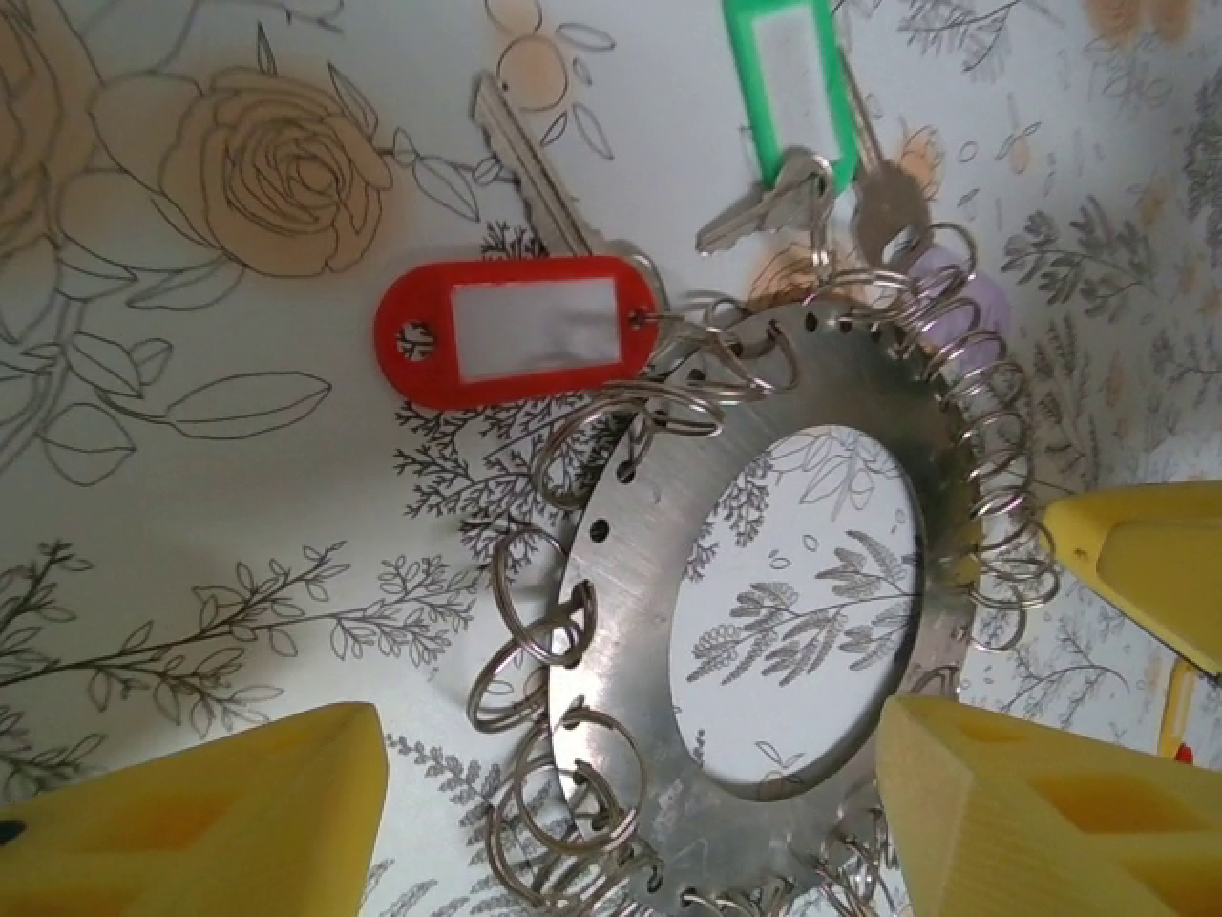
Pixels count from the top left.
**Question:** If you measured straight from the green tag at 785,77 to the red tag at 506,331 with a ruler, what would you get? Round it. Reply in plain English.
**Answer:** Straight line: 3 in.

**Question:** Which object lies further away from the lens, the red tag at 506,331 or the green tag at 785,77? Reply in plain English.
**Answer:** The green tag, it's more distant.

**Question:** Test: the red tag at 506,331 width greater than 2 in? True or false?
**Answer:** False.

